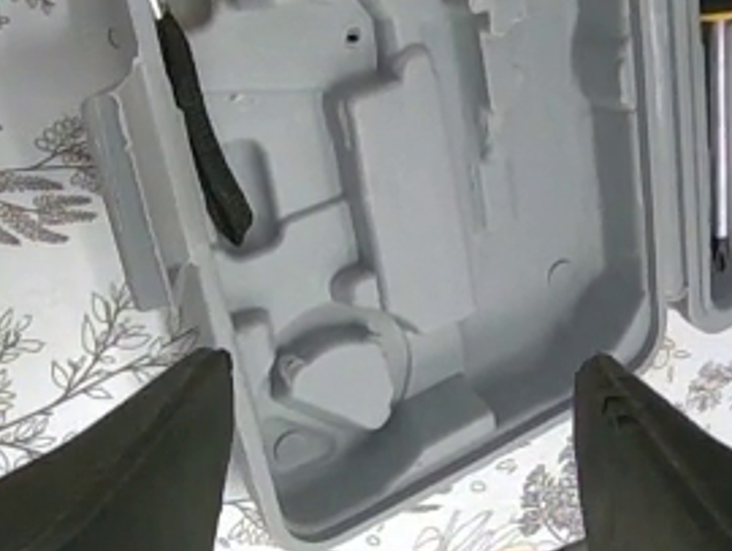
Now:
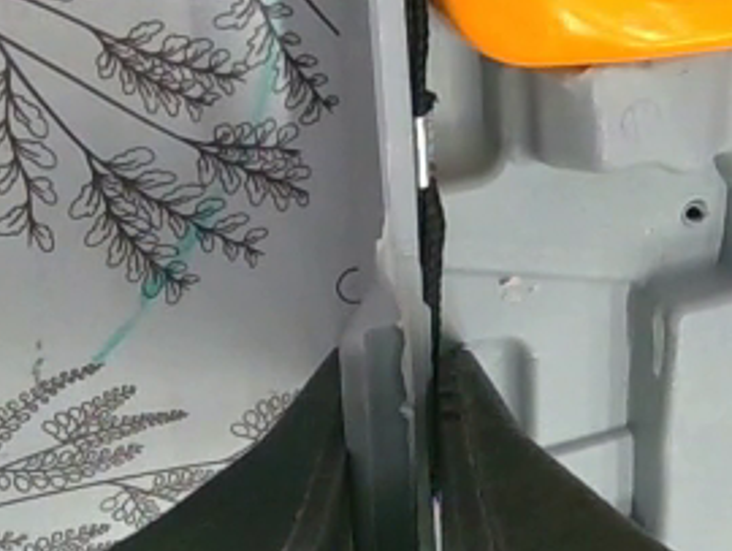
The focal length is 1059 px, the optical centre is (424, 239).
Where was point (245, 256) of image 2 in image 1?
[41, 6]
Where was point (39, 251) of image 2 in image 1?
out of view
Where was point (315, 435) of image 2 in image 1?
on the gripper
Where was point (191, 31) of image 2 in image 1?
out of view
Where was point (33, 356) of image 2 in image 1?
out of view
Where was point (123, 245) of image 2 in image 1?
out of view
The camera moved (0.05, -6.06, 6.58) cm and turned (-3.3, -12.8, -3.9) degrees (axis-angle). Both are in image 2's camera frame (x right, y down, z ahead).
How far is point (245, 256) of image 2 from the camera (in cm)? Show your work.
In image 1: (41, 6)
Lens distortion: small
Corrected for the turn = (41, 6) rotated by (3.3, 12.8, 3.9) degrees = (307, -62)
Shift in y = -62 - 256 = -318 px
Pixels from centre = -62 - 239 = -301 px
Depth = (focal length × move down - pixels from centre × move ahead) / shift = (1059 × (-6.06) - (-301) × 6.58) / (-318) = (-6417.54 - (-1980.58)) / (-318) = -4436.96 / (-318) = 14.0 cm
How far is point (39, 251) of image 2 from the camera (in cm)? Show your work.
In image 1: out of view, so can't triangulate
Estimated depth ≈ 12.9 cm
